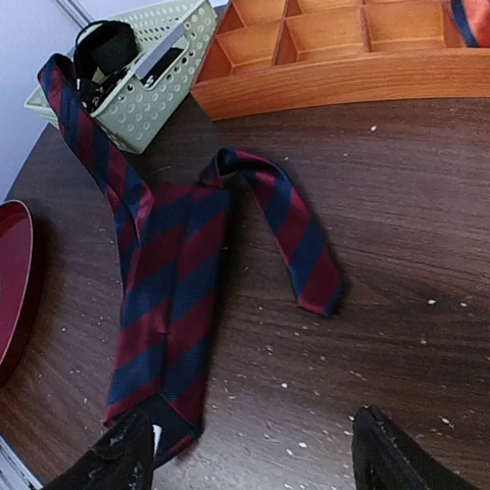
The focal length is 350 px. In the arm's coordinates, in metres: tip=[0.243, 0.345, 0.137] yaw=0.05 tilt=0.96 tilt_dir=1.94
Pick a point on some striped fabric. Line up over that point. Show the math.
Striped fabric: pixel (170, 227)
Going straight down, the gripper lands at: (332, 415)
Offset right in the picture ≈ -0.099 m
Offset up in the picture ≈ 0.136 m
Picture right, in the arm's axes = (cos(yaw), sin(yaw)) = (cos(0.05), sin(0.05)) = (0.999, 0.050)
Picture up, in the arm's axes = (-sin(yaw), cos(yaw)) = (-0.050, 0.999)
Move = offset right × picture right + offset up × picture up = -0.099 × (0.999, 0.050) + 0.136 × (-0.050, 0.999) = (-0.106, 0.131) m
New position = tip + move = (0.243, 0.345) + (-0.106, 0.131) = (0.137, 0.476) m
Length of the move = √((-0.106)² + 0.131²) = 0.169 m
Already lined up (within 0.02 m)? 0.169 ≥ 0.02, so no
